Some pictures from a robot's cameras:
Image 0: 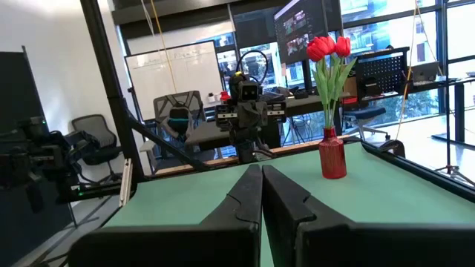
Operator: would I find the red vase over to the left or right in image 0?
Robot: Right.
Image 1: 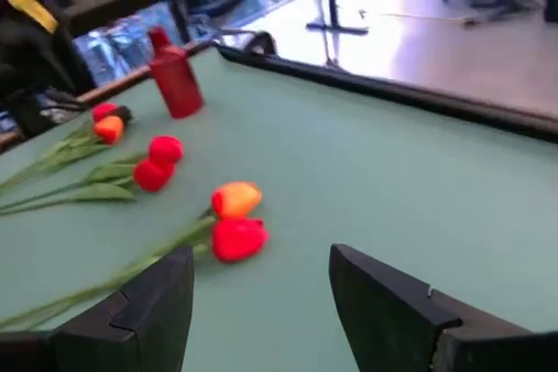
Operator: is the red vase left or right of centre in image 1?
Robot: Left.
